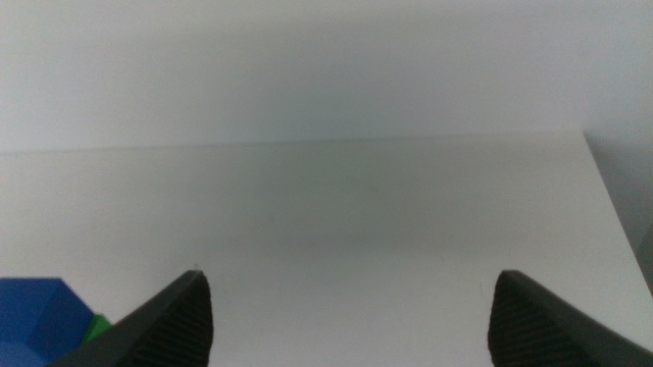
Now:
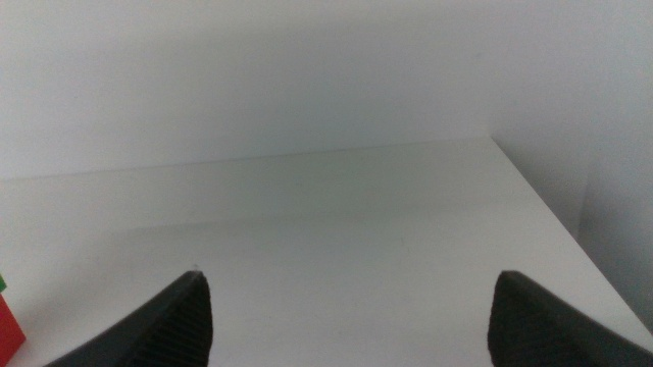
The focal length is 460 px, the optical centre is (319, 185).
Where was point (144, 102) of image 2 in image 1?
[218, 90]
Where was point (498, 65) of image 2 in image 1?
[611, 62]
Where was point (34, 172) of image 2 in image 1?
[115, 147]
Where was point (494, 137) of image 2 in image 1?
[590, 130]
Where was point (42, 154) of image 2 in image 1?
[121, 132]
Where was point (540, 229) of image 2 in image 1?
[628, 287]
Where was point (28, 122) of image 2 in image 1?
[105, 105]
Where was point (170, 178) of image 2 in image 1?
[248, 167]
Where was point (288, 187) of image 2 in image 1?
[366, 192]
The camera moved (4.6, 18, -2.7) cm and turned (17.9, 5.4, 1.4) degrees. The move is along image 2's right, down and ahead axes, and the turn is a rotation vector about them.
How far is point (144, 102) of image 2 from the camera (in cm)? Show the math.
Same point in image 1: (218, 90)
Lens distortion: small
Without the rotation = (218, 90) rotated by (-17.9, -5.4, -1.4) degrees = (172, 238)
Parallax in y = 238 - 102 = 136 px
Pixels from centre = 238 - 185 = 53 px
Depth = (focal length × move down - pixels from centre × move ahead) / parallax = (460 × 18 - 53 × (-2.7)) / 136 = (8280 - (-143.1)) / 136 = 8423.1 / 136 = 61.9 cm
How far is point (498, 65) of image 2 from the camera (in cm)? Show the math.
Same point in image 1: (611, 62)
Lens distortion: small
Without the rotation = (611, 62) rotated by (-17.9, -5.4, -1.4) degrees = (544, 205)
Parallax in y = 205 - 65 = 140 px
Pixels from centre = 205 - 185 = 20 px
Depth = (focal length × move down - pixels from centre × move ahead) / parallax = (460 × 18 - 20 × (-2.7)) / 140 = (8280 - (-54)) / 140 = 8334 / 140 = 59.5 cm
